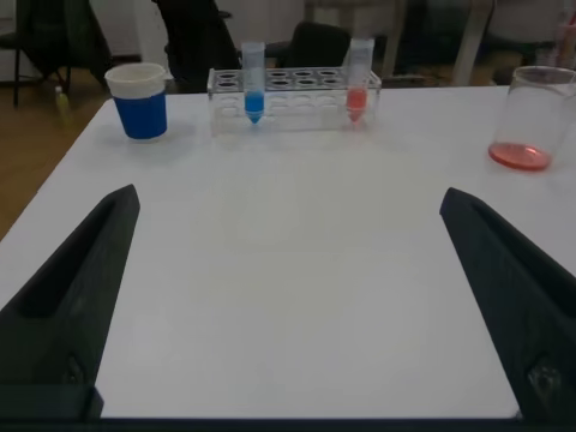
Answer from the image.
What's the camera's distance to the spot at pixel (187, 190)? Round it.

It's 44 cm away.

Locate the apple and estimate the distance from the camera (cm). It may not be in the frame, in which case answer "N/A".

N/A

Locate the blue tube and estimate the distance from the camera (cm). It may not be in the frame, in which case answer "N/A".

(251, 82), 51 cm

